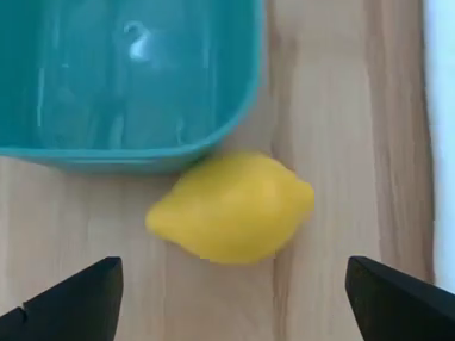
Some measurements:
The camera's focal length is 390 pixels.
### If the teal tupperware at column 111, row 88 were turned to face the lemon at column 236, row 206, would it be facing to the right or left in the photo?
right

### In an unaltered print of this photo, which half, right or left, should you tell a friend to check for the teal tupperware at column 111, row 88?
left

